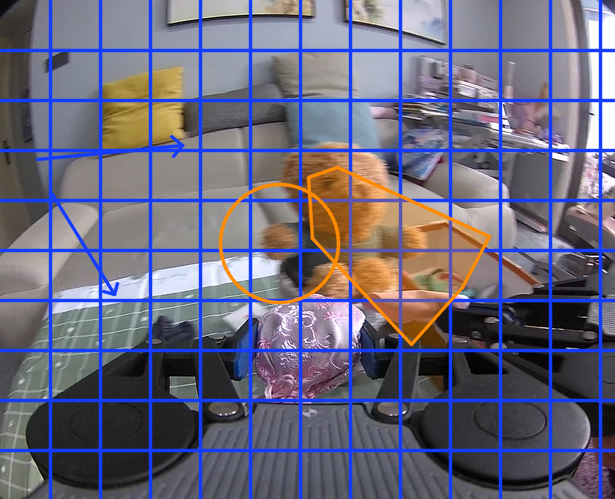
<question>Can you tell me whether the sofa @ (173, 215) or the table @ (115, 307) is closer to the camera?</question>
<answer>the table</answer>
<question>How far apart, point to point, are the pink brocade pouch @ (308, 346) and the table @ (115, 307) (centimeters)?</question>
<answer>about 55.9 centimeters</answer>
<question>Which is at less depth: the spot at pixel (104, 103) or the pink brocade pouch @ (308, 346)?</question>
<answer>the pink brocade pouch @ (308, 346)</answer>
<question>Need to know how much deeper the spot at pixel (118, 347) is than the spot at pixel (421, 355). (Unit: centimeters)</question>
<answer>about 31.3 centimeters</answer>
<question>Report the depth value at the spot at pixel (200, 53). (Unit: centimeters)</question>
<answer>about 108.7 centimeters</answer>
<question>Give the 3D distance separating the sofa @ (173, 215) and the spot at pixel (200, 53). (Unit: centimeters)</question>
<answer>about 90.4 centimeters</answer>
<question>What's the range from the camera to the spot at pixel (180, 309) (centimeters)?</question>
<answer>about 50.2 centimeters</answer>
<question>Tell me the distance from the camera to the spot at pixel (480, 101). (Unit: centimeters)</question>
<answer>about 141.0 centimeters</answer>
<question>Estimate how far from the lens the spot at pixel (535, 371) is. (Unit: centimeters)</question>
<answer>about 7.9 centimeters</answer>
